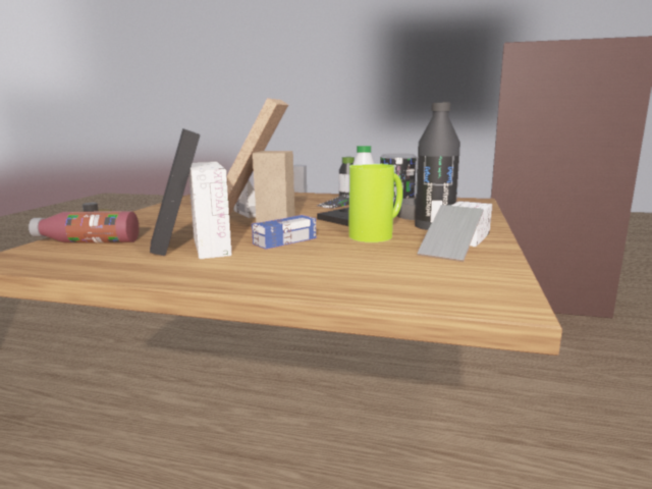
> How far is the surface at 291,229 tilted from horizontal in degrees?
90
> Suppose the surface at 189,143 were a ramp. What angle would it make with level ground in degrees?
90
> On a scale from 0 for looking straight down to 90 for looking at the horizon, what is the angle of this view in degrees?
74
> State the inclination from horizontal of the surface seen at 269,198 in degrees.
90
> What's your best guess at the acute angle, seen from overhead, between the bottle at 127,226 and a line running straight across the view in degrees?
1
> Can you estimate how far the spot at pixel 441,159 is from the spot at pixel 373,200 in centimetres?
14.3
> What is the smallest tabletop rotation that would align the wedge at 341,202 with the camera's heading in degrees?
45
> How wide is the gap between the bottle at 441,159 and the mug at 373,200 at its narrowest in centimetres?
3.1
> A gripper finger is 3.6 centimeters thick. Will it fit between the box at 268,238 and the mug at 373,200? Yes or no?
yes
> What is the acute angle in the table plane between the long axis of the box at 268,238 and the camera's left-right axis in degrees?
39
